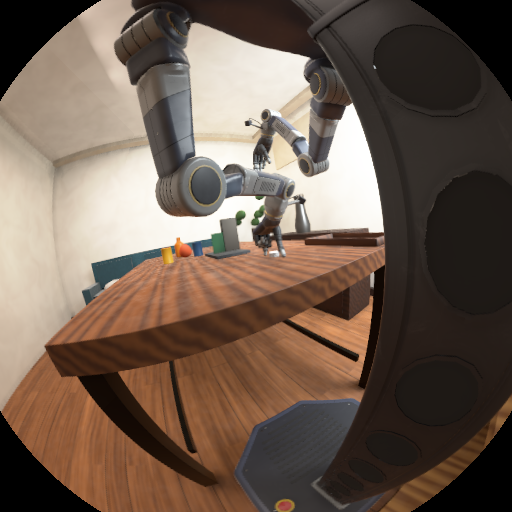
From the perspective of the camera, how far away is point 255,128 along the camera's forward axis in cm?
262.1

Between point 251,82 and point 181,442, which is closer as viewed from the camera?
point 181,442

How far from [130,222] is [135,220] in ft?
0.287

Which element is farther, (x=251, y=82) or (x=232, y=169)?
(x=251, y=82)

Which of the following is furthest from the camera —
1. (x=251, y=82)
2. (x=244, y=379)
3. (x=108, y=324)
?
(x=251, y=82)

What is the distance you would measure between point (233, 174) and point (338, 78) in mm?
354

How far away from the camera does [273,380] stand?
2.972 feet

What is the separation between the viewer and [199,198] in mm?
229

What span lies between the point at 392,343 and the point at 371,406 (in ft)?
0.221

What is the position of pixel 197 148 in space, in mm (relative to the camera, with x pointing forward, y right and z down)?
(2628, -1013, -1862)

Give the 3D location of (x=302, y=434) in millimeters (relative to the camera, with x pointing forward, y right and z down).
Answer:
(358, 148, 568)

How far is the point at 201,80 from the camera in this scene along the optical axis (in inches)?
49.53

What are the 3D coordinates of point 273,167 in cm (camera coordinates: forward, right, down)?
(290.2, 30.8, -155.6)

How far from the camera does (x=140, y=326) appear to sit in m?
0.199

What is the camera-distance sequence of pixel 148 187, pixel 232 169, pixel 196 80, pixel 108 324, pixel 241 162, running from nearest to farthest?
pixel 108 324, pixel 232 169, pixel 196 80, pixel 148 187, pixel 241 162

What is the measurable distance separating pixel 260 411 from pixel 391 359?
95.3 cm

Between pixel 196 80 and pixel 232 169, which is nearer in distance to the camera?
pixel 232 169

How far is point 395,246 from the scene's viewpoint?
0.071 meters

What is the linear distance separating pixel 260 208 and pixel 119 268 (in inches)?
87.89

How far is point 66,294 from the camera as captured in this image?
5.597 ft

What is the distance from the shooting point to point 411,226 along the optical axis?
0.062 m

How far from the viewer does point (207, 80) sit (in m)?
1.281

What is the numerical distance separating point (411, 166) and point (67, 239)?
11.346ft
